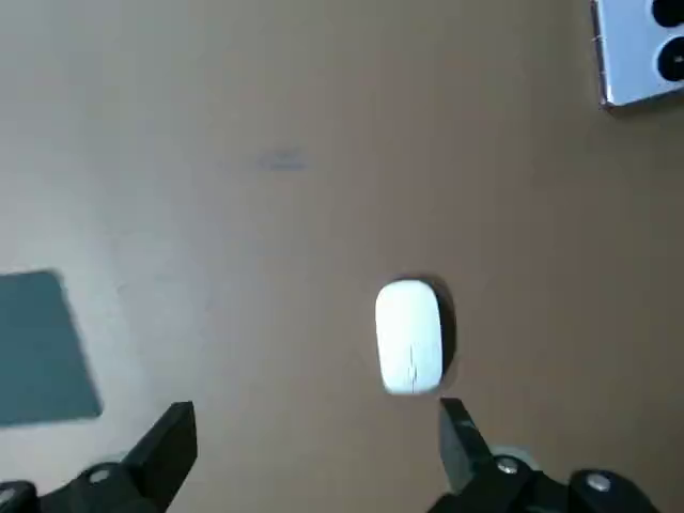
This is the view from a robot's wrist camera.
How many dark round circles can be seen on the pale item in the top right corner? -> Two circles
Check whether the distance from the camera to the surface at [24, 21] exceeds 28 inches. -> nope
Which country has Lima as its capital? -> Peru
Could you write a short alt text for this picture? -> A robot gripper's two black fingers reach over a brownish surface with a few objects scattered on it.
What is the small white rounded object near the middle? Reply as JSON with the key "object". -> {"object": "computer mouse"}
